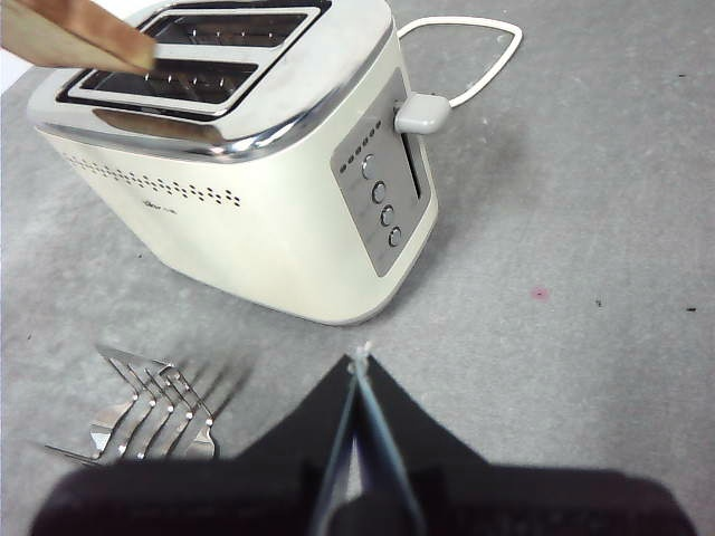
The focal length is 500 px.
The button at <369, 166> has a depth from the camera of 28.9 centimeters.
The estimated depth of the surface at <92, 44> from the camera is 23.4 centimeters.
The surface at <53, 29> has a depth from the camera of 22.2 centimeters.
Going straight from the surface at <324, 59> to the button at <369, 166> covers 6.1 centimeters.
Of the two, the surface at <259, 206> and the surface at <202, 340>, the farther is the surface at <202, 340>.
